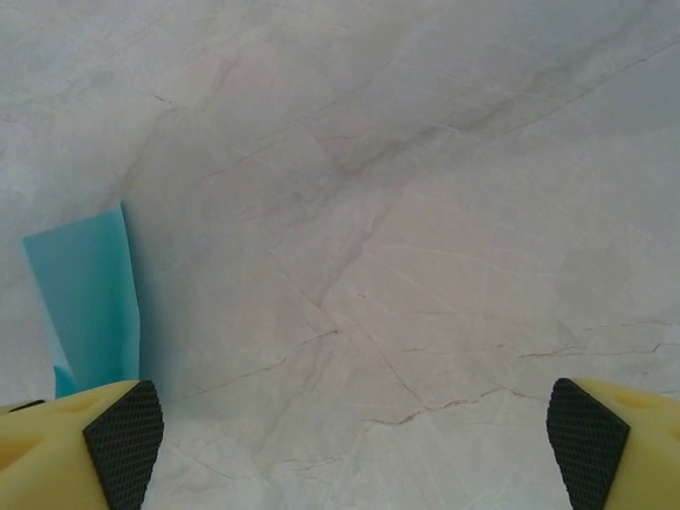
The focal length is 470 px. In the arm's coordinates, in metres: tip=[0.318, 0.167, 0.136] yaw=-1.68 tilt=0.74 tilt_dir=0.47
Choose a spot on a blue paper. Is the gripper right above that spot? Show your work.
Blue paper: pixel (80, 261)
Spot straight below the gripper: (480, 343)
Error right in the image ≈ -0.251 m
Error up in the image ≈ 0.044 m
Image right, in the arm's axes = (cos(yaw), sin(yaw)) = (cos(-1.68), sin(-1.68)) = (-0.109, -0.994)
Image up, in the arm's axes = (-sin(yaw), cos(yaw)) = (0.994, -0.109)
Move = error right · image right + error up · image up = -0.251 · (-0.109, -0.994) + 0.044 · (0.994, -0.109) = (0.071, 0.245) m
Goal = tip + move = (0.318, 0.167) + (0.071, 0.245) = (0.389, 0.412) m
Distance to move = √(0.071² + 0.245²) = 0.255 m
Lined up (within 0.02 m)? 0.255 ≥ 0.02, so no
